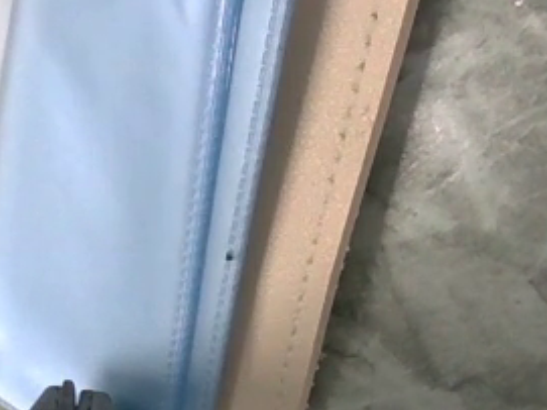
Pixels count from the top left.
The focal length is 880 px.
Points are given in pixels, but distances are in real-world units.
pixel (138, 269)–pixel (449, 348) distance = 46 mm
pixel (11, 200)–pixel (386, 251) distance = 63 mm
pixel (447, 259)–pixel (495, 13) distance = 31 mm
